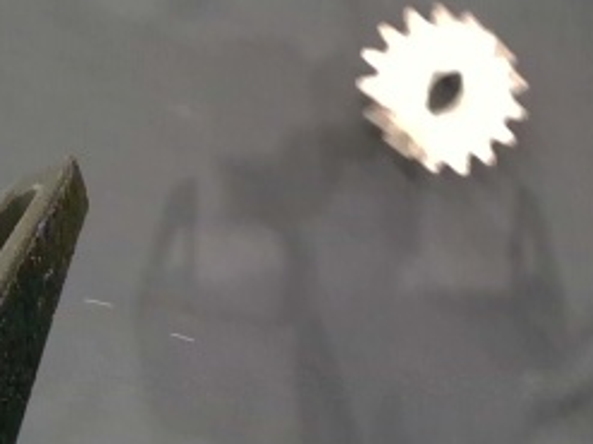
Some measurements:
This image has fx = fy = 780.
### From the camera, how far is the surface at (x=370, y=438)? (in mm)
Close to 251 mm.

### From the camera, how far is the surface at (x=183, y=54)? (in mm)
Close to 237 mm.

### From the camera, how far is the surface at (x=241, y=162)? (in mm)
Close to 241 mm.

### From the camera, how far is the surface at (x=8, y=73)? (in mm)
Close to 236 mm.

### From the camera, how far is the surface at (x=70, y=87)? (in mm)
Close to 237 mm.

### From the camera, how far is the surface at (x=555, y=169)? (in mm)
Close to 244 mm.

